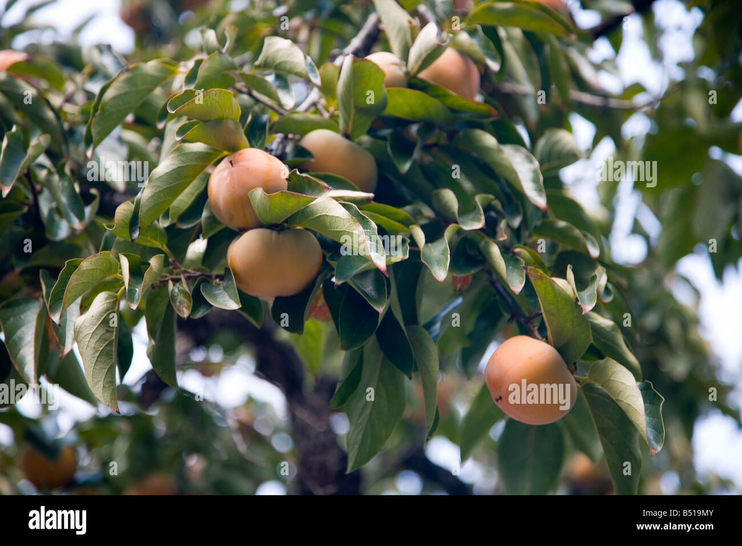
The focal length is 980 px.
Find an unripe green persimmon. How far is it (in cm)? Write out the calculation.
Position in the image: (274, 261)
Edge pixels: (227, 264), (321, 257)
Span in pixels = sqrt((321 - 227)^2 + (264 - 257)^2) = 94 px
Physical span: about 7.0 cm
Distance = focal length * physical span / span in pixels = 980 * 7.0 / 94 = 73.0 cm
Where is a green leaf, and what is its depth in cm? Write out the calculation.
Position in the image: (374, 406)
Edge pixels: (359, 467), (377, 345)
Span in pixels = sqrt((377 - 359)^2 + (467 - 345)^2) = 123 px
Physical span: about 10.2 cm
Distance = focal length * physical span / span in pixels = 980 * 10.2 / 123 = 81.3 cm
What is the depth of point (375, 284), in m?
0.728
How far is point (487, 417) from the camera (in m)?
0.942
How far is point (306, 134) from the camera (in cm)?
81.7
